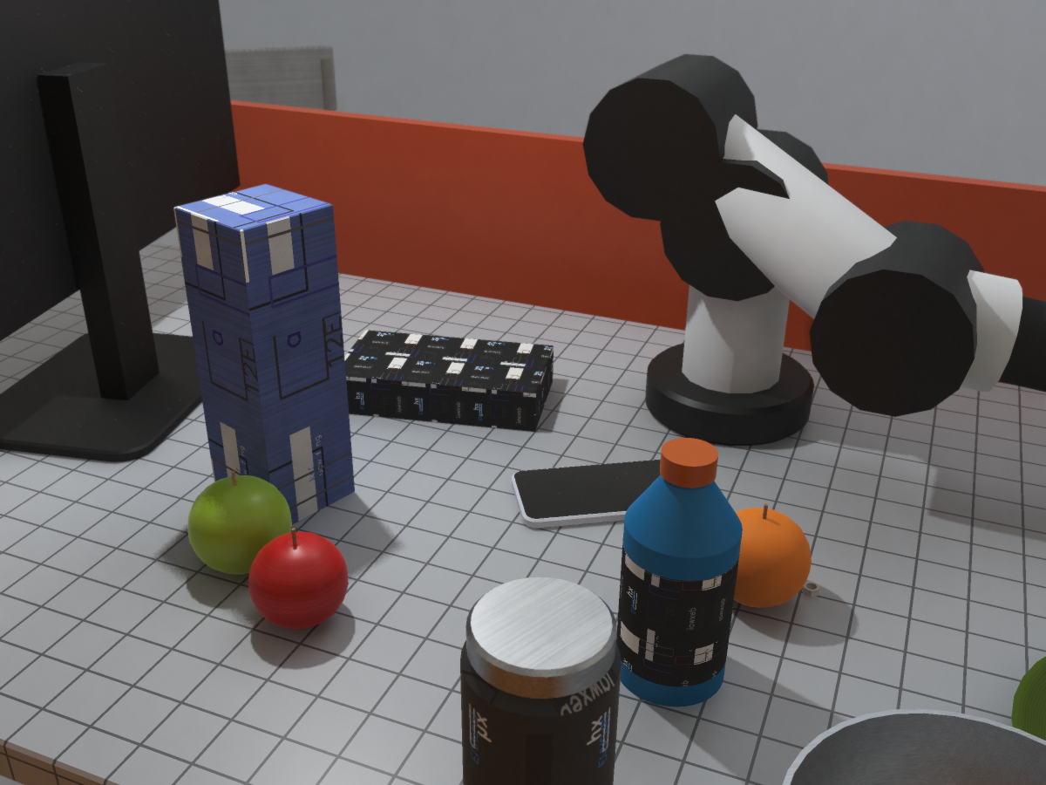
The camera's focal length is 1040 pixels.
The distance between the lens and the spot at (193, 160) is 1.021 m.
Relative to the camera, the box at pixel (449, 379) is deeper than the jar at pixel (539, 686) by 0.467 m.
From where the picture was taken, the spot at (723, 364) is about 0.852 m away.
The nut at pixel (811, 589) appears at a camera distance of 0.687 m.
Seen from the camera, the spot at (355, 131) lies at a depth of 1.209 m.
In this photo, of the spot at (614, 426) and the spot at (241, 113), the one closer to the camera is the spot at (614, 426).
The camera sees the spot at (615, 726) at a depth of 0.444 m.
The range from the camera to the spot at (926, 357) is 0.705 m.
